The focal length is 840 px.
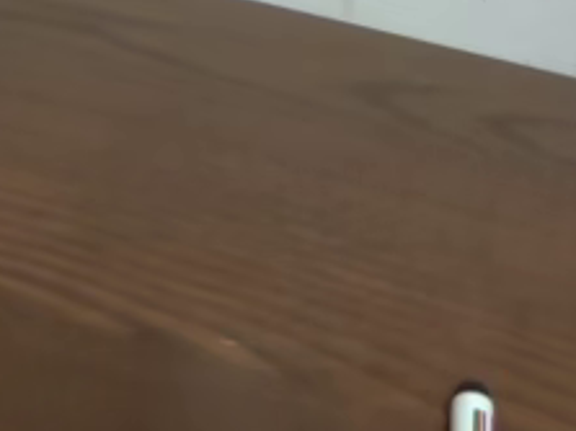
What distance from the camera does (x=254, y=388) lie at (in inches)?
12.74

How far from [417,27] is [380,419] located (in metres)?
0.358

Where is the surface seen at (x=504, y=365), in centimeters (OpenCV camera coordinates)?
(9.0, 6.2, 36.0)

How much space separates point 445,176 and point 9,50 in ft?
0.876

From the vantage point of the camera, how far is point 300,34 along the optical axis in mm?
580

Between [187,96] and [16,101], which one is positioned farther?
[187,96]

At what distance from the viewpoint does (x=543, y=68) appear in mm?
606

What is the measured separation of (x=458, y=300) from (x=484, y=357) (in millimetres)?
35

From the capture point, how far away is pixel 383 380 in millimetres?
340

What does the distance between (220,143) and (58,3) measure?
0.189 meters

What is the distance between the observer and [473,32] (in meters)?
0.600

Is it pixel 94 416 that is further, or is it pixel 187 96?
pixel 187 96

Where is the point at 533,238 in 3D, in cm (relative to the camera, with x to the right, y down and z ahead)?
(12.5, 1.1, 43.6)

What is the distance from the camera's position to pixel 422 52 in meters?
0.591

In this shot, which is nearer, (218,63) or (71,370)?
(71,370)

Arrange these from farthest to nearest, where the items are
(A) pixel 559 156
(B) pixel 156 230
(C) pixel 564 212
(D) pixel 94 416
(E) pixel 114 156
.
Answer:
(A) pixel 559 156 > (C) pixel 564 212 > (E) pixel 114 156 > (B) pixel 156 230 > (D) pixel 94 416

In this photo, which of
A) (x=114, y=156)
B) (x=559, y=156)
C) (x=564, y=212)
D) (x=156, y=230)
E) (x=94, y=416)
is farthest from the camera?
(x=559, y=156)

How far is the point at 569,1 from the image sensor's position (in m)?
0.574

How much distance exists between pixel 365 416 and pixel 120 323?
0.334 feet

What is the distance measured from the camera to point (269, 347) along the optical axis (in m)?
0.342

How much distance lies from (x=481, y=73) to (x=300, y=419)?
34.2 cm

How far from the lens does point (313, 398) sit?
326mm

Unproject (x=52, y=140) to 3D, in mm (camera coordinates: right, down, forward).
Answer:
(-121, -39, 427)
